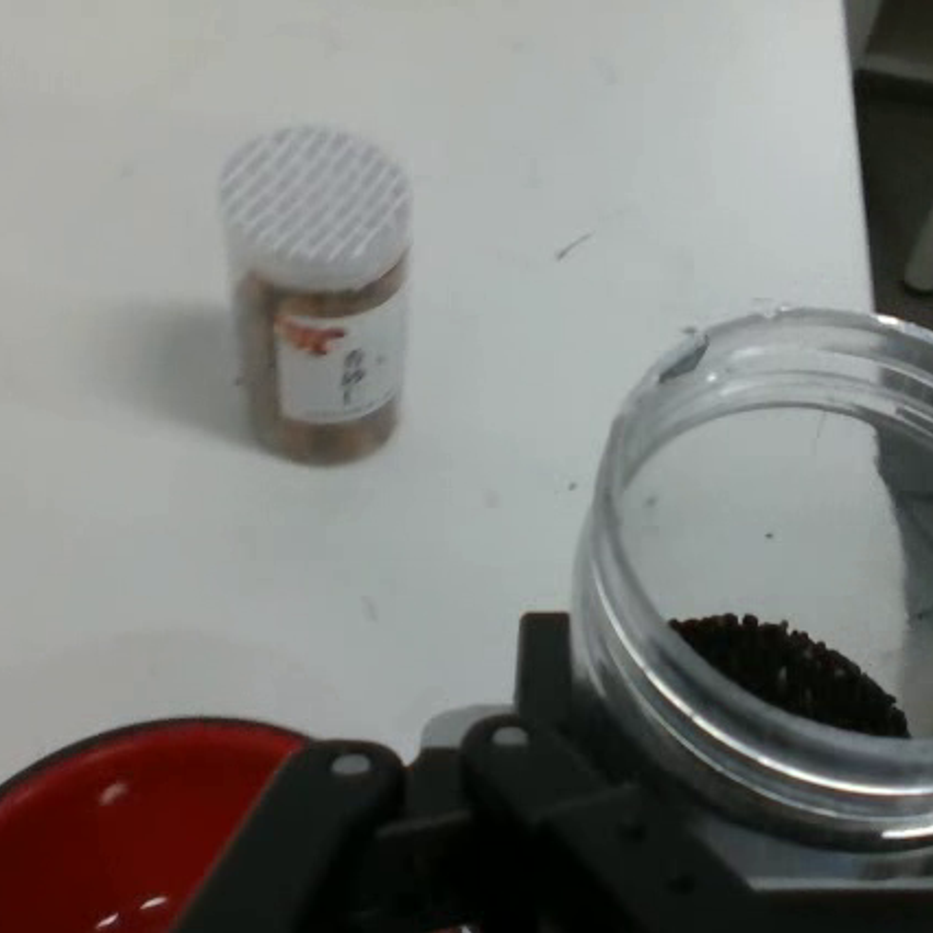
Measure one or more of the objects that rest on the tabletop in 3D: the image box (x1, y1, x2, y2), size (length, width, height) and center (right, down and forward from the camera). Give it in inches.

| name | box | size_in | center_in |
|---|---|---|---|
| spice jar | [219, 127, 412, 464] | [2.4, 2.4, 4.6] | [-2.1, -2.2, 19.7] |

